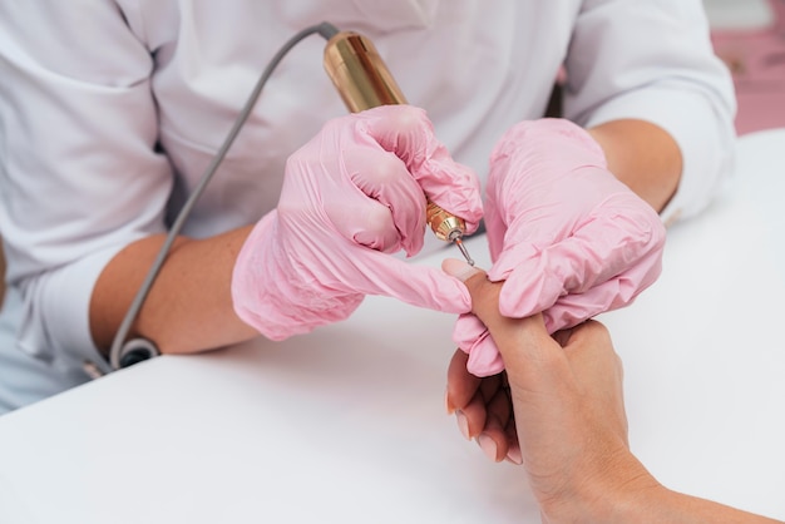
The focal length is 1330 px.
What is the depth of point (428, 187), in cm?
76.8
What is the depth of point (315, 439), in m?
0.77
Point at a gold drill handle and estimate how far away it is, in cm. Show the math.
Position in the image: (375, 92)
Edge pixels: (337, 34), (455, 240)
Size in the image = sqrt((455 - 337)^2 + (240 - 34)^2) = 237 px
Physical size: about 14.0 cm
Depth = focal length * physical size / size in the image = 1330 * 14.0 / 237 = 78.6 cm
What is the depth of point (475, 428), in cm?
72.1
